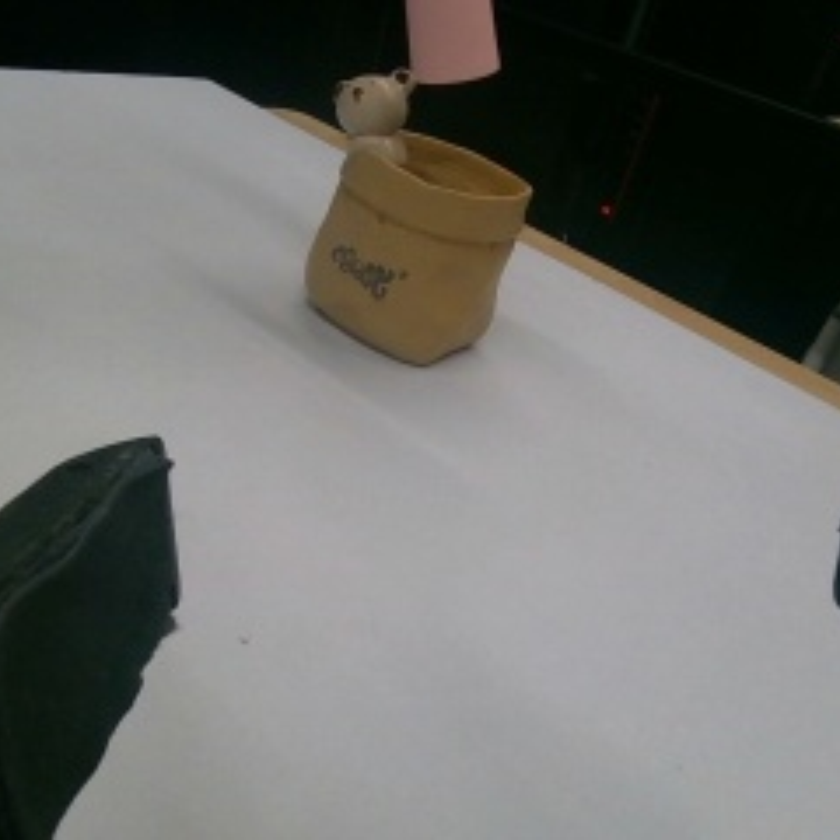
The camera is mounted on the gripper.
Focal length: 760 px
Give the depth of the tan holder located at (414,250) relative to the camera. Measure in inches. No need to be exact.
12

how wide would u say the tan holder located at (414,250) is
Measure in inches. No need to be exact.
3

